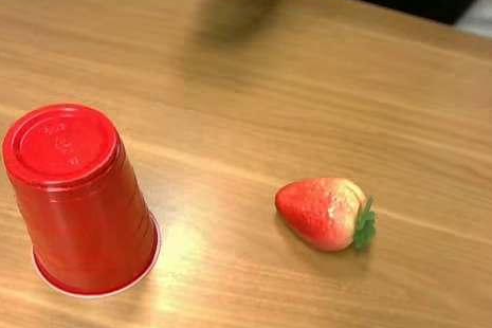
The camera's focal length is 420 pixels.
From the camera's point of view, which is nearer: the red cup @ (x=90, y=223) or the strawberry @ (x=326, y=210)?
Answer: The red cup.
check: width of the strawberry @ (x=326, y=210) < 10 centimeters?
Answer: Yes.
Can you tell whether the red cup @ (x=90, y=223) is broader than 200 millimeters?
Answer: No.
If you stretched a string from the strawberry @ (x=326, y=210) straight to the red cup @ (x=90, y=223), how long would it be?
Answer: 16.7 centimeters.
